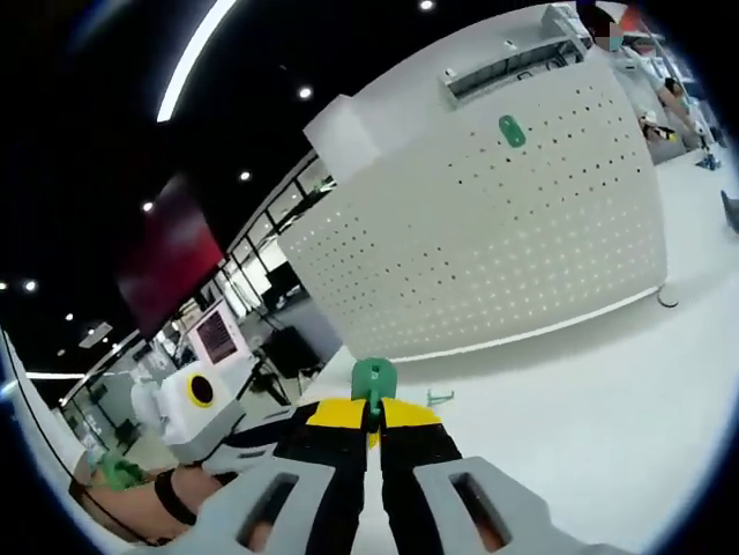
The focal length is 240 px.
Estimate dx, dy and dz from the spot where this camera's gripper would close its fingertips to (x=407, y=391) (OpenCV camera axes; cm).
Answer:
(5.2, 14.4, 30.0)

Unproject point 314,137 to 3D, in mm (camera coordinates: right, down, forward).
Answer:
(-725, -1835, 2560)

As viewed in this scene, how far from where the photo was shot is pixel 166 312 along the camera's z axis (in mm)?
613

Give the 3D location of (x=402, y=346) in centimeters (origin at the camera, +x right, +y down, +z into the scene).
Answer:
(6.2, 12.9, 50.4)

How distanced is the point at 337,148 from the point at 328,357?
2.42 m

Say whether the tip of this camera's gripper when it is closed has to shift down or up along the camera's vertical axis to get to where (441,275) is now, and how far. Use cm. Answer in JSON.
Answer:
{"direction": "up", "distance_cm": 7.1}

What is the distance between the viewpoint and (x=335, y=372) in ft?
2.10

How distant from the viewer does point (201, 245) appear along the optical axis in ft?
1.84

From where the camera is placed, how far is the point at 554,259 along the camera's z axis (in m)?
0.29

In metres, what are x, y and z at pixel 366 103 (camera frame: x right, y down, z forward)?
(-0.081, -2.187, 2.345)

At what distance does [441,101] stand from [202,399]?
2922 mm

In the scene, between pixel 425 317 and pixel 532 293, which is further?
pixel 425 317

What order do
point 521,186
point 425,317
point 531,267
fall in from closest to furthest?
point 521,186
point 531,267
point 425,317

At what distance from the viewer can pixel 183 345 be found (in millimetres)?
3373

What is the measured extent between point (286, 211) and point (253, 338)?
255.8cm

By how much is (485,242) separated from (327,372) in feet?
1.79

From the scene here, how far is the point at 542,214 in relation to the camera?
0.879 feet

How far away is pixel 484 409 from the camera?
29.2cm

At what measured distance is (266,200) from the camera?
4263mm

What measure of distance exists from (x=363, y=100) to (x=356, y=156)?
807 mm

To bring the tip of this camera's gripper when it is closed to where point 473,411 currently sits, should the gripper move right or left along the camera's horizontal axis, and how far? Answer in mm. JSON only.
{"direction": "right", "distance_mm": 136}

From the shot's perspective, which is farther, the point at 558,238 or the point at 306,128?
the point at 306,128

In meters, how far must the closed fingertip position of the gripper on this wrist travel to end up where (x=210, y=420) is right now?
0.14

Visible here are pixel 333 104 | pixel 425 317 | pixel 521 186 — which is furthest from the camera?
pixel 333 104

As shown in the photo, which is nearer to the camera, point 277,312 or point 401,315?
point 401,315

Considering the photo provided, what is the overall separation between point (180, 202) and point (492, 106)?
785 mm

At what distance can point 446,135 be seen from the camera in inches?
10.87
